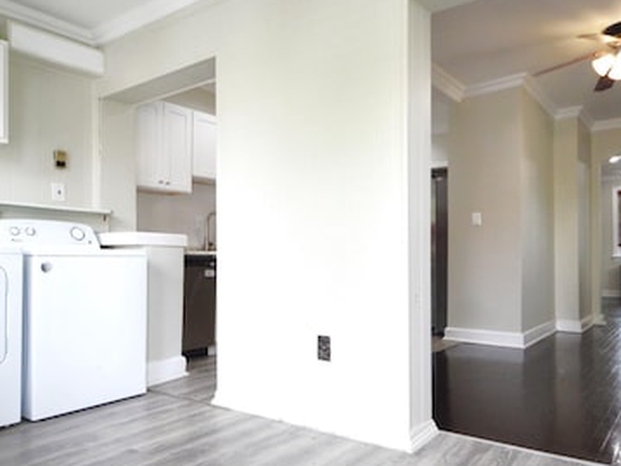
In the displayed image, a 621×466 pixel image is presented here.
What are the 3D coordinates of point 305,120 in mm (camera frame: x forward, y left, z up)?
(2489, 19, 565)

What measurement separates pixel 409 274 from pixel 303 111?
3.28ft

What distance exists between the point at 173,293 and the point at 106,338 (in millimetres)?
679

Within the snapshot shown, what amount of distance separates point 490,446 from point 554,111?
4570 millimetres

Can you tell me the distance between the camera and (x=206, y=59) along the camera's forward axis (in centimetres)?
300

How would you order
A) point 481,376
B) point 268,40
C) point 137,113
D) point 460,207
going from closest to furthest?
point 268,40, point 481,376, point 137,113, point 460,207

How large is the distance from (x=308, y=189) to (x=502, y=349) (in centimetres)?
300

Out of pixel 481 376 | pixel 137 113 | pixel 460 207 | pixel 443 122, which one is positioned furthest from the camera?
pixel 443 122

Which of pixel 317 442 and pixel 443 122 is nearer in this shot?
pixel 317 442

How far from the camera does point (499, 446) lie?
2.13 meters

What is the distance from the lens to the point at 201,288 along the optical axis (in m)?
4.15

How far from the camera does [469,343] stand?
15.5 feet

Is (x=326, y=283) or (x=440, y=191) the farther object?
(x=440, y=191)

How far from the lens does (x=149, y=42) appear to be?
3378 millimetres

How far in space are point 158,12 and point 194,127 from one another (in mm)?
1373

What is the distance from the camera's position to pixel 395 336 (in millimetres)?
2124

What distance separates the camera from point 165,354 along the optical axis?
3384mm

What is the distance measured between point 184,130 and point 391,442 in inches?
130

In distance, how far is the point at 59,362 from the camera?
265 cm

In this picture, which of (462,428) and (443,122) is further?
(443,122)

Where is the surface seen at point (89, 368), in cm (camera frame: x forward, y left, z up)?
(276, 123, -76)

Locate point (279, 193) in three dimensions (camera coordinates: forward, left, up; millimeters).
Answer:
(2579, 156, 205)

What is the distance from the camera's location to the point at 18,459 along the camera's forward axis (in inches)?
82.3
